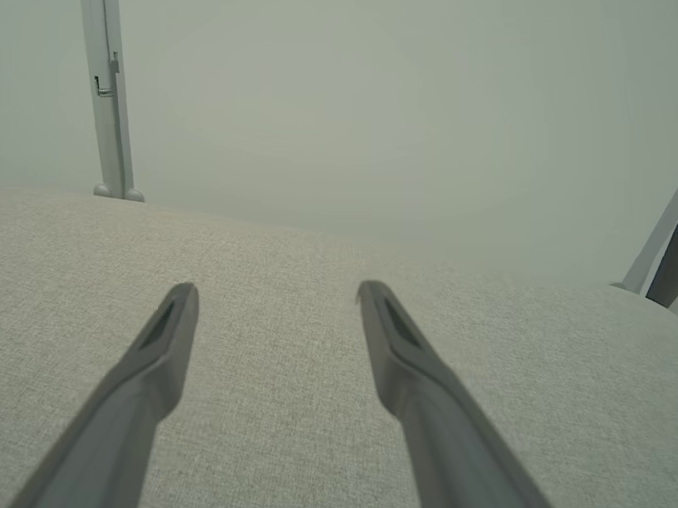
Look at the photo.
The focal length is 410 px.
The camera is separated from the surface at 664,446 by 27.8 cm.
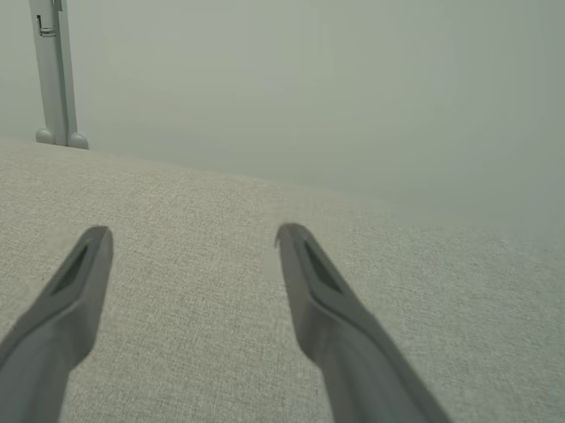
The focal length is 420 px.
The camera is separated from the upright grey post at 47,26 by 62.3 cm.
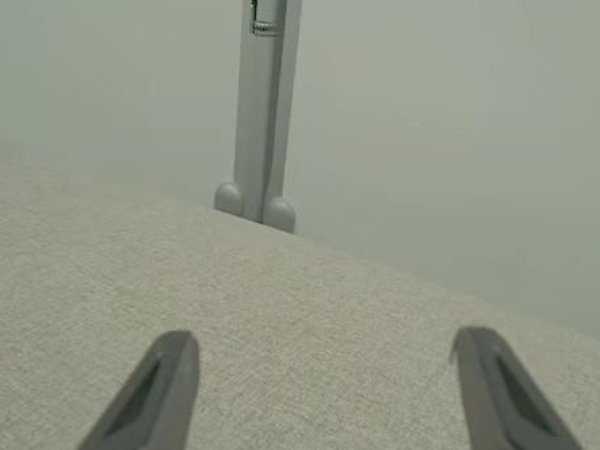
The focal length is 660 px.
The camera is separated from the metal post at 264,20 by 68.2 cm.
